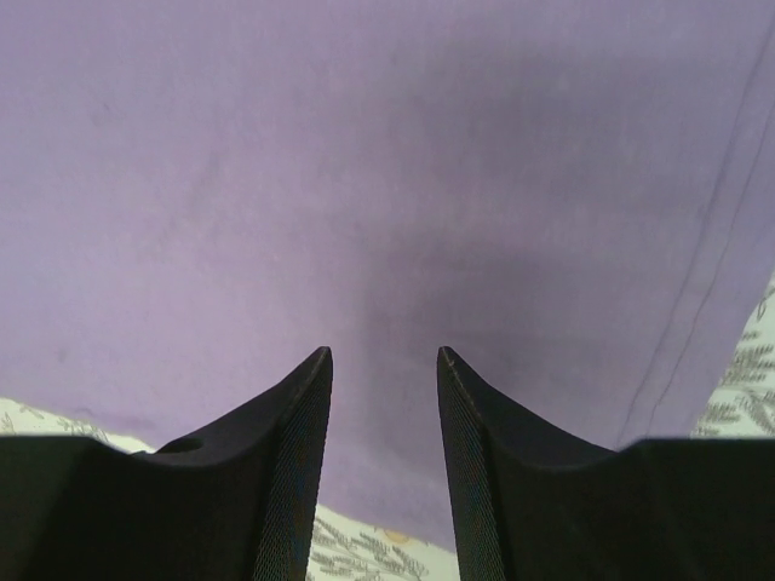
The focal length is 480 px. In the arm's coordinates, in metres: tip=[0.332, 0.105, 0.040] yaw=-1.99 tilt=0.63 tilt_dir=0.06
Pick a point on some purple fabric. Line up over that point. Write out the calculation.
Purple fabric: pixel (526, 184)
Spot straight below the gripper: (407, 327)
Offset right in the image ≈ 0.037 m
Offset up in the image ≈ 0.053 m
Image right, in the arm's axes = (cos(yaw), sin(yaw)) = (cos(-1.99), sin(-1.99)) = (-0.407, -0.913)
Image up, in the arm's axes = (-sin(yaw), cos(yaw)) = (0.913, -0.407)
Move = offset right * image right + offset up * image up = 0.037 * (-0.407, -0.913) + 0.053 * (0.913, -0.407) = (0.033, -0.055) m
Goal = tip + move = (0.332, 0.105) + (0.033, -0.055) = (0.365, 0.050) m
Distance to move = sqrt(0.033^2 + (-0.055)^2) = 0.064 m
Lined up already (within 0.02 m)? 0.064 >= 0.02, so no
